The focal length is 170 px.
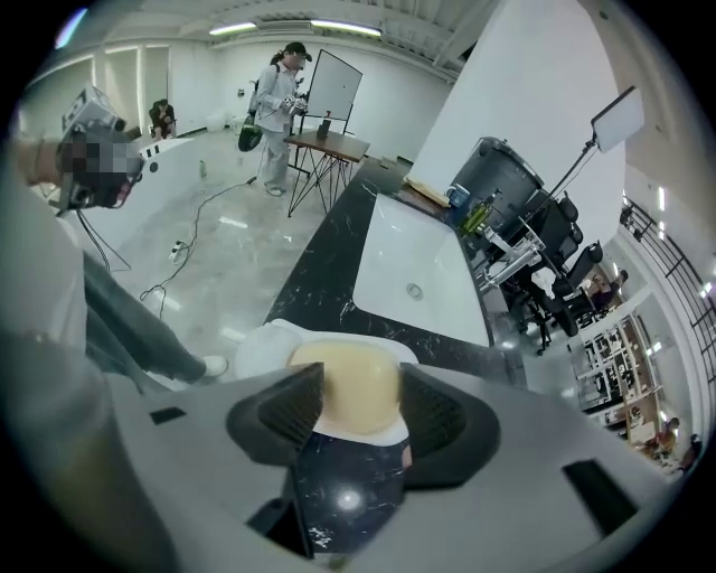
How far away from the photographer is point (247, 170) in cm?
198.6

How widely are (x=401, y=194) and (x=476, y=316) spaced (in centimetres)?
46.3

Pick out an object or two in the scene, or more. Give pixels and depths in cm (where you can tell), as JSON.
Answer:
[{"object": "white dish", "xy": [258, 343]}, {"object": "folding table", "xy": [330, 144], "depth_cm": 124.8}]

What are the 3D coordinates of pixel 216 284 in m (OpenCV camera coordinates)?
(-1.022, 0.016, 1.016)

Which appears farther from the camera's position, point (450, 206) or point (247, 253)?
point (247, 253)

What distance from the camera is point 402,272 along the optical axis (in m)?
0.321

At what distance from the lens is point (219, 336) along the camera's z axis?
0.851 m

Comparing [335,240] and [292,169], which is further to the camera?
[292,169]

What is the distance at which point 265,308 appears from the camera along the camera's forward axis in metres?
1.056

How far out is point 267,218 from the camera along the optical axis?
154.6 cm

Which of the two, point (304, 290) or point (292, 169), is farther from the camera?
point (292, 169)

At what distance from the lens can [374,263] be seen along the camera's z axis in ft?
0.996

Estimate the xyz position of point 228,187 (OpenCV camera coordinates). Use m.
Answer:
(-1.626, -1.199, 1.662)

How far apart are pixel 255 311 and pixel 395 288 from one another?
1.060 m

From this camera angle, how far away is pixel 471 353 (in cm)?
24.9

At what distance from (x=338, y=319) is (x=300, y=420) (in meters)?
0.132

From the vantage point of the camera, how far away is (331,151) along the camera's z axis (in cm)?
115.3

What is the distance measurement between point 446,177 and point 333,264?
3.841 ft
